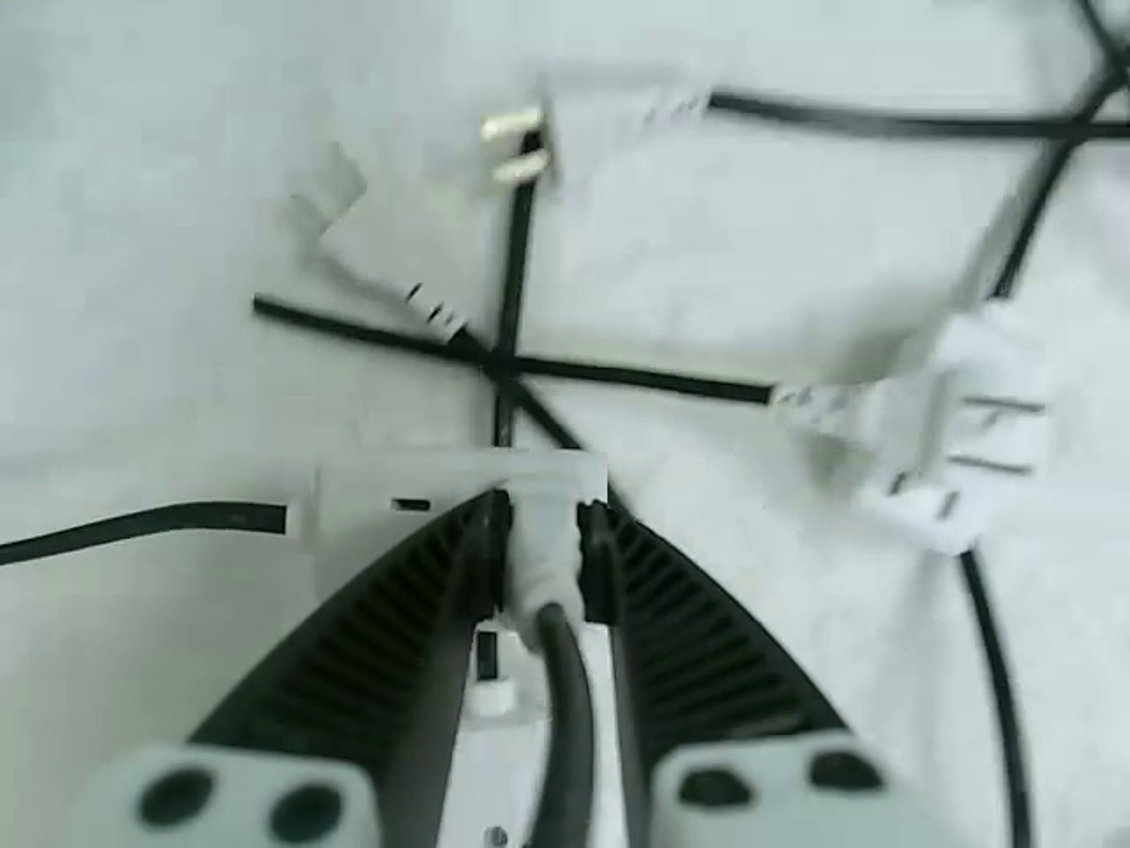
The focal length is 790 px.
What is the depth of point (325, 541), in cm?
14.5
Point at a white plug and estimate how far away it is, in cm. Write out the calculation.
Location: (947, 437)
Edge pixels: (897, 357), (975, 539)
Size in the image = sqrt((975 - 897)**2 + (539 - 357)**2) = 198 px
Actual size ~ 4.3 cm
Depth = focal length * actual size / size in the image = 790 * 4.3 / 198 = 17.2 cm
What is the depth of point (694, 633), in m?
0.10
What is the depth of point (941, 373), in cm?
16.9
